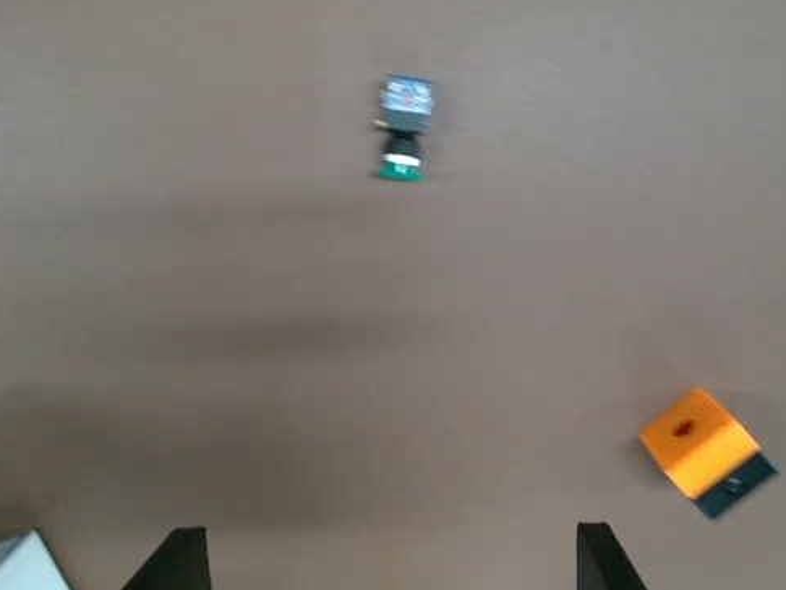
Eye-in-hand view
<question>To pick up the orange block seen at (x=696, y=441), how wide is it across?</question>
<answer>7.2 centimeters.</answer>
